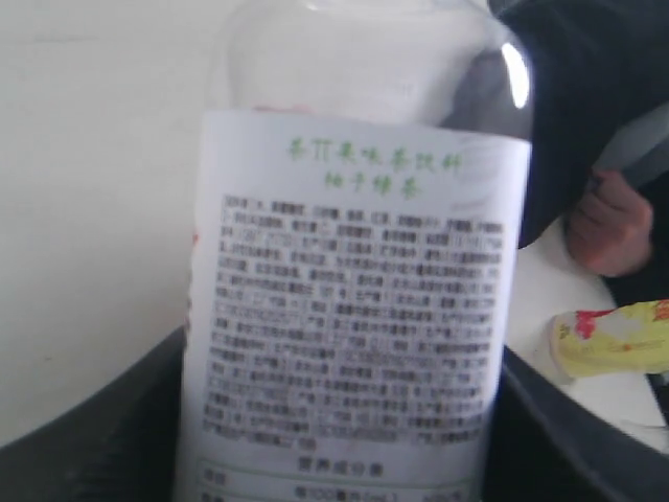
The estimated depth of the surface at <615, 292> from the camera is 23 inches.
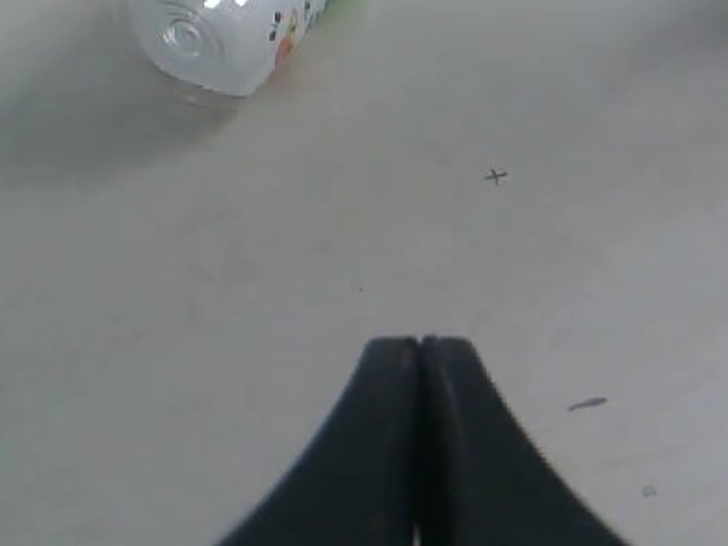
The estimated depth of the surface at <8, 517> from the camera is 11 inches.
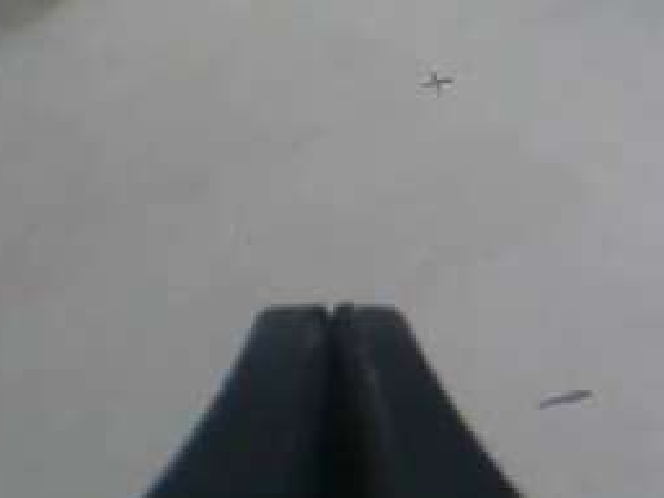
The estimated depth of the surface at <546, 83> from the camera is 15 inches.
